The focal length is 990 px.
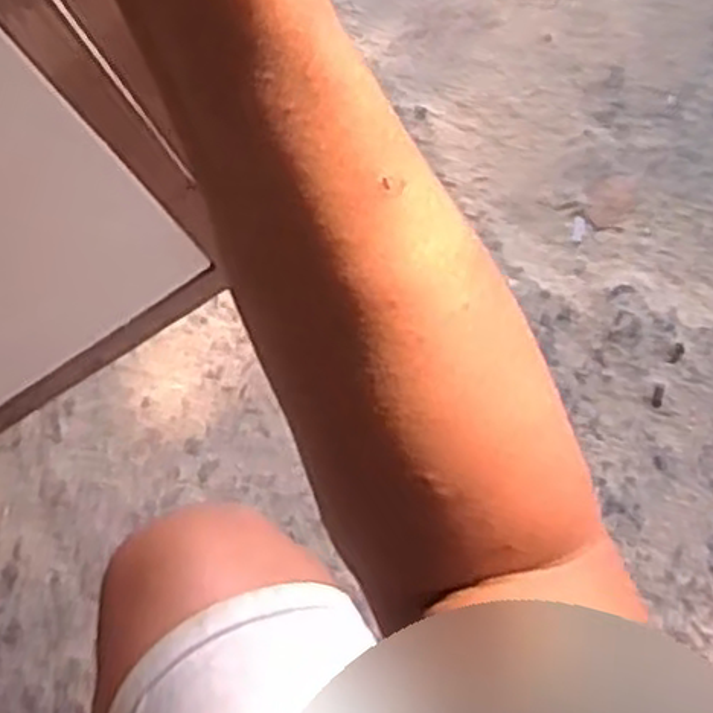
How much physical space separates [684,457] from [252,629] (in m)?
0.425

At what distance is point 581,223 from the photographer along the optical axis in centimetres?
90.9

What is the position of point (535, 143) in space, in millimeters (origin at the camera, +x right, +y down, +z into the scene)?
(173, -205, 917)

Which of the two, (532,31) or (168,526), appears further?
(532,31)

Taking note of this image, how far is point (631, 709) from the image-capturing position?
27.1cm

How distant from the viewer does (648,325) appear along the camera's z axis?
0.860 meters

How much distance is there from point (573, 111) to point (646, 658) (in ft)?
2.417

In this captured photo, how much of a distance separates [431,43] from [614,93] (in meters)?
0.189

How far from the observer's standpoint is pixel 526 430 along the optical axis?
0.990ft

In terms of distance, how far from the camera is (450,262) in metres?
0.280

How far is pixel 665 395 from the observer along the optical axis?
848mm

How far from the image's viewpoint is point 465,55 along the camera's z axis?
0.940 meters

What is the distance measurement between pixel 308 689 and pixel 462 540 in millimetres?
290

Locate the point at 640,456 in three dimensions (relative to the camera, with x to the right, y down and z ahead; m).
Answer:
(0.242, 0.081, 0.839)

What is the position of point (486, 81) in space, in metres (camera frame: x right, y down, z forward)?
(0.129, -0.271, 0.933)

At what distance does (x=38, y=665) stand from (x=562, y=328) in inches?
20.33

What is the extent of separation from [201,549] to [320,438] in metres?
0.328

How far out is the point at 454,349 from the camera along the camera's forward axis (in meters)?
0.284

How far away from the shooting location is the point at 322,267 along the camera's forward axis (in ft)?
0.878
